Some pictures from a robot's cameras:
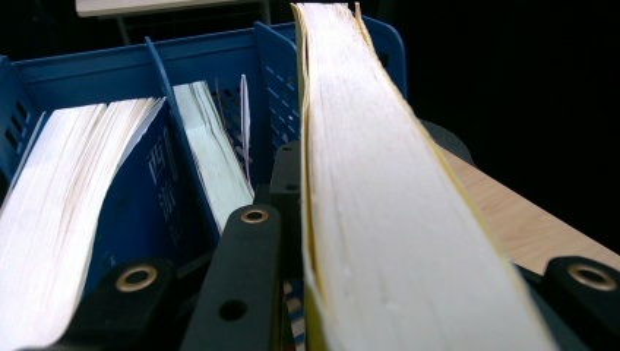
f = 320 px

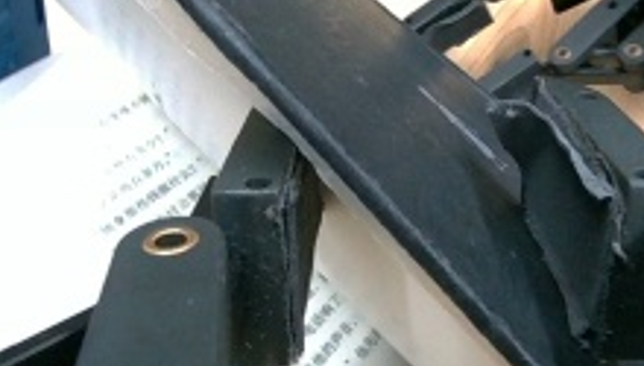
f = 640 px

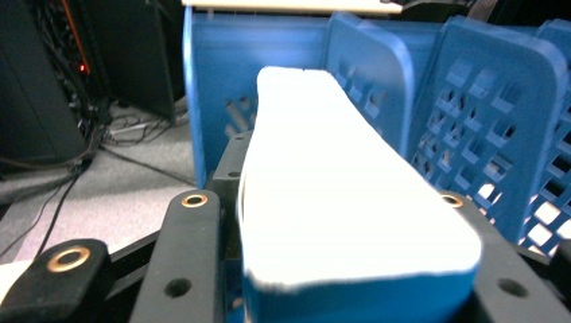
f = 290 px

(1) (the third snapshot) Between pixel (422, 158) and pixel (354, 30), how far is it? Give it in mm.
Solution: 126 mm.
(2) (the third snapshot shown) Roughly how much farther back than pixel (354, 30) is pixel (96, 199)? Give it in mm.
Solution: 1115 mm.
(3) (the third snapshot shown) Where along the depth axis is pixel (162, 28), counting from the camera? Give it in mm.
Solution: 1279 mm.
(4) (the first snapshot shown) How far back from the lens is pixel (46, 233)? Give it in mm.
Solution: 121 mm.
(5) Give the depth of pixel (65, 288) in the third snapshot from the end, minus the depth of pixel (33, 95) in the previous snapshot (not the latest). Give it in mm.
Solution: -91 mm.
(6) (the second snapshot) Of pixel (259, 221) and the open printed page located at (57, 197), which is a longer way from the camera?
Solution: The open printed page located at (57, 197).
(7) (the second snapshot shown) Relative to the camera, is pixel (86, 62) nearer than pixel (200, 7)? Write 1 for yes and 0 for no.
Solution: 0
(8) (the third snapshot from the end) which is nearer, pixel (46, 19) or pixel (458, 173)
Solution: Pixel (458, 173).
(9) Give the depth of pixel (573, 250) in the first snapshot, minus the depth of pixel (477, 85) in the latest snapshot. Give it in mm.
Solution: 239 mm.
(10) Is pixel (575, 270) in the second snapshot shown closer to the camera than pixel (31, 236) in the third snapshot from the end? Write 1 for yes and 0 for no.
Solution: 1
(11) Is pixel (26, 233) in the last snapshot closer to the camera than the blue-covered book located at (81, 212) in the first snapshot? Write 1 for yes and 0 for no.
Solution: 0
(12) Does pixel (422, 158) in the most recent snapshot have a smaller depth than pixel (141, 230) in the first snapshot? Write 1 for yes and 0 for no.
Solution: 0
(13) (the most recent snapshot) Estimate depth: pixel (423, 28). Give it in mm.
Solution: 192 mm.
